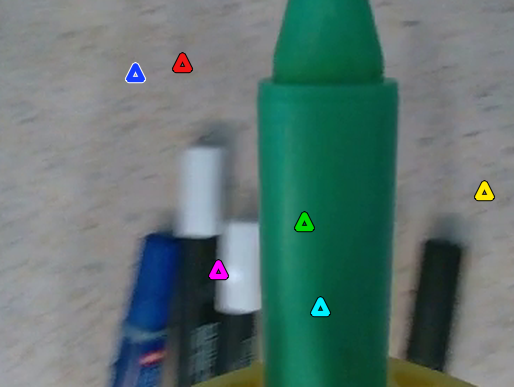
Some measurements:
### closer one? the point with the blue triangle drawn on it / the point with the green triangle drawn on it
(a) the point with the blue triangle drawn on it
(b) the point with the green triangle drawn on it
(b) the point with the green triangle drawn on it

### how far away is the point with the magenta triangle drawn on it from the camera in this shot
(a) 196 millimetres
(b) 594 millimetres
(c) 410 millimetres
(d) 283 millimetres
(a) 196 millimetres

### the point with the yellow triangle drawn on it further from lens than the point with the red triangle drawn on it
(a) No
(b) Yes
(a) No

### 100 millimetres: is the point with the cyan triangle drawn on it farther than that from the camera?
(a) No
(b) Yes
(a) No

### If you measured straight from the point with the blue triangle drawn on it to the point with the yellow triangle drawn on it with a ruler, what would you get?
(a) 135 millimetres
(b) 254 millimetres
(a) 135 millimetres

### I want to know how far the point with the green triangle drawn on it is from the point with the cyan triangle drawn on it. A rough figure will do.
10 millimetres

